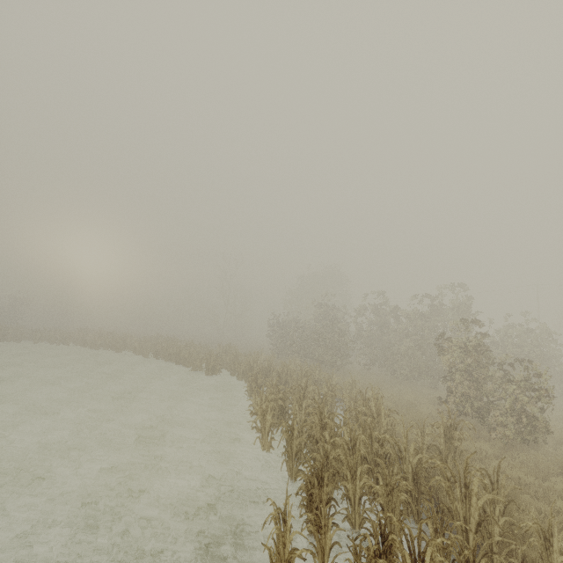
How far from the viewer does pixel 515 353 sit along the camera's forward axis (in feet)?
57.0

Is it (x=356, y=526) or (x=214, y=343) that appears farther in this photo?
(x=214, y=343)

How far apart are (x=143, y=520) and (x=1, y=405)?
11.1m

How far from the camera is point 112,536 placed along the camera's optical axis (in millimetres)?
5645

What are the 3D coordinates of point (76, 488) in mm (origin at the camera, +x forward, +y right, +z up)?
(7043, -5139, -5183)

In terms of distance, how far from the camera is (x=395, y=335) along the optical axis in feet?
70.2

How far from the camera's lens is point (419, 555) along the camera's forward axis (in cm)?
350

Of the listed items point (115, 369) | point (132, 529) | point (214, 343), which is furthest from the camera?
point (214, 343)

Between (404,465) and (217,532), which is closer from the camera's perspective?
(217,532)

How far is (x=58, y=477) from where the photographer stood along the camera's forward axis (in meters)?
7.46

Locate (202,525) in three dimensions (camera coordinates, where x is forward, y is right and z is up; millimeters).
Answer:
(5988, -1675, -5193)

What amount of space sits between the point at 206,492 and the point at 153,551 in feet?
6.37

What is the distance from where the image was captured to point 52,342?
95.4 ft

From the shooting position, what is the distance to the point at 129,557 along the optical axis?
518 cm

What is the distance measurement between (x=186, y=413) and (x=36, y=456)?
568 cm

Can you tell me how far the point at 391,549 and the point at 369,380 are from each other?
17.5m

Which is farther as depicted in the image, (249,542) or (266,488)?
(266,488)

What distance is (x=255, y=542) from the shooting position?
5512 mm

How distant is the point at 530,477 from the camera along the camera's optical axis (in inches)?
291

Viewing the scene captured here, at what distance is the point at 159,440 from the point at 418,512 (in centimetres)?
845

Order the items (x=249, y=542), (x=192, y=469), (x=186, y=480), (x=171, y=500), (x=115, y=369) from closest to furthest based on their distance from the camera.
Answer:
(x=249, y=542), (x=171, y=500), (x=186, y=480), (x=192, y=469), (x=115, y=369)

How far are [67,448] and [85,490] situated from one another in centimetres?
286
